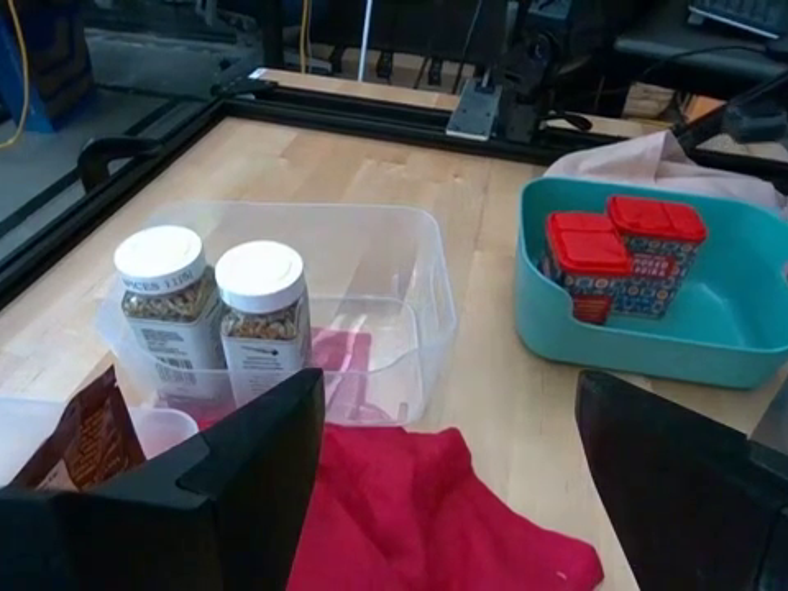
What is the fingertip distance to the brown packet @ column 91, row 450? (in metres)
0.164
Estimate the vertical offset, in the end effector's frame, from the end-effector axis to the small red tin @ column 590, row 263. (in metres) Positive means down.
+0.038
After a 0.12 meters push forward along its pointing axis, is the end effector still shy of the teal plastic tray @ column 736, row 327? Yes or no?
Yes
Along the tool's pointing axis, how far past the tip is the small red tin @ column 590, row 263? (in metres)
0.233
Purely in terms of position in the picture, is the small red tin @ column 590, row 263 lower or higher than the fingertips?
Higher
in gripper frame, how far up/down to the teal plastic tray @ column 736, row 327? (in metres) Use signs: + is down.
+0.109
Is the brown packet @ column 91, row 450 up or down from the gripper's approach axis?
down
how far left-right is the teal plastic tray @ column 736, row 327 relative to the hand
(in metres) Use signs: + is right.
+0.270
